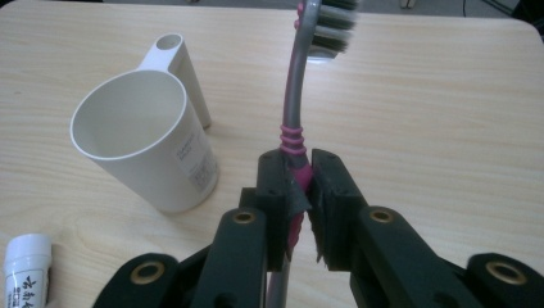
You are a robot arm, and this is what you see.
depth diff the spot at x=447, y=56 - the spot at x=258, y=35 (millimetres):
-54
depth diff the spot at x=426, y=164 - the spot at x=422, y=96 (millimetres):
-42
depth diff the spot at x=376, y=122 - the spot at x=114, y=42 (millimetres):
-118
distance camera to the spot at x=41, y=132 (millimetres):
311
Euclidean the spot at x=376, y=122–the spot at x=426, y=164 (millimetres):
60
